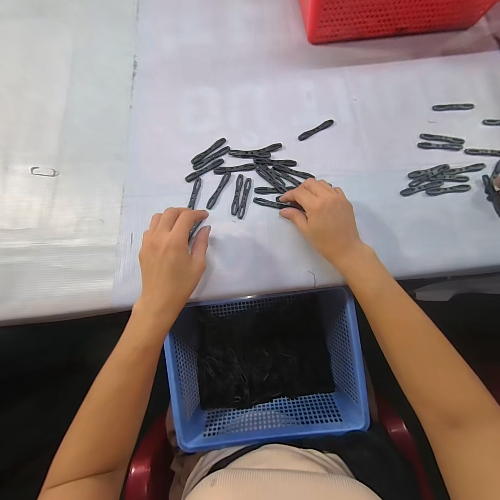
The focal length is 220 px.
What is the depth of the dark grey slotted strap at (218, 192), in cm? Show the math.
Endpoints: (229, 172), (207, 209)
Real span: about 6.7 cm
Apparent span = sqrt((229 - 207)^2 + (209 - 172)^2) = 43 px
Distance from the camera = focal length * real span / apparent span = 220 * 6.7 / 43 = 34.3 cm
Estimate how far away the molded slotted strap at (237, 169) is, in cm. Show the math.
Endpoints: (213, 171), (256, 166)
Real span: about 6.9 cm
Apparent span = sqrt((256 - 213)^2 + (171 - 166)^2) = 43 px
Distance from the camera = focal length * real span / apparent span = 220 * 6.9 / 43 = 35.3 cm
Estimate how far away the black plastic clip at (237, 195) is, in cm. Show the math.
Endpoints: (241, 174), (233, 215)
Real span: about 6.6 cm
Apparent span = sqrt((241 - 233)^2 + (215 - 174)^2) = 42 px
Distance from the camera = focal length * real span / apparent span = 220 * 6.6 / 42 = 34.6 cm
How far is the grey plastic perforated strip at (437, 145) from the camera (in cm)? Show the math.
Endpoints: (417, 145), (463, 147)
Real span: about 7.6 cm
Apparent span = sqrt((463 - 417)^2 + (147 - 145)^2) = 46 px
Distance from the camera = focal length * real span / apparent span = 220 * 7.6 / 46 = 36.3 cm
